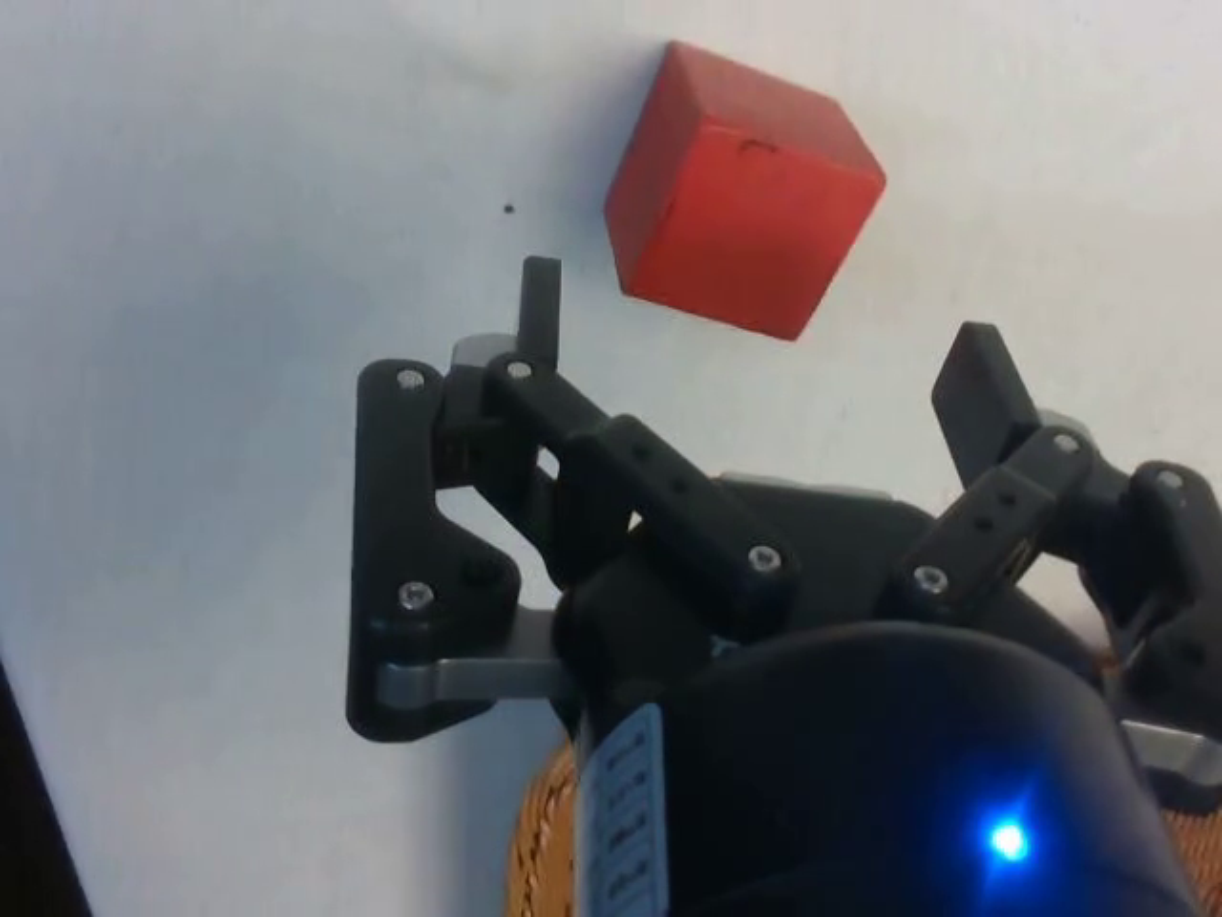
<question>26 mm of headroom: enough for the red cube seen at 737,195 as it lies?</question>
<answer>no</answer>
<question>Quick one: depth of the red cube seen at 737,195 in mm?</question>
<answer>270 mm, roughly.</answer>
